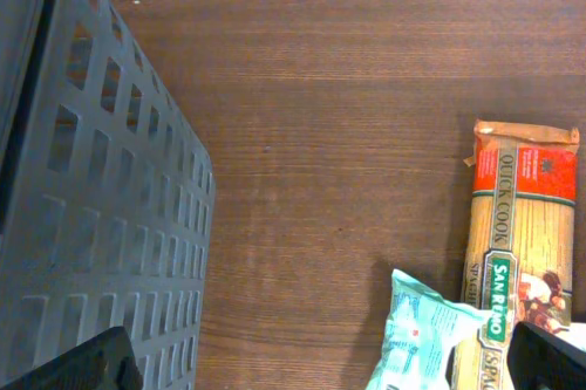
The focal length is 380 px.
Along the direction of approach, how far does the grey plastic lattice basket @ (102, 258) lie ahead of the tips? Report lengths in m. Tell me briefly. -> The grey plastic lattice basket @ (102, 258) is 0.077 m ahead.
Would you say the mint packet @ (430, 322) is less than 0.3 m from the gripper's fingertips? True or false? -> true
Test item: indicate whether the grey plastic lattice basket @ (102, 258) is located left or right of the gripper. Tell me briefly. -> Easy: left.
